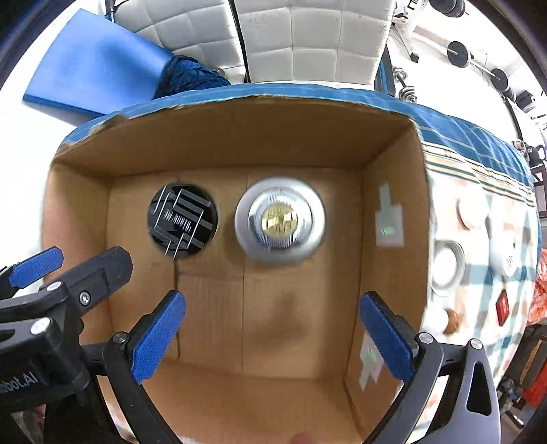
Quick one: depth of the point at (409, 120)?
About 99 millimeters.
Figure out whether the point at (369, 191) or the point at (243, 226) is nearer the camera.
The point at (243, 226).
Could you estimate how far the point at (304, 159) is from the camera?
About 187 millimeters.
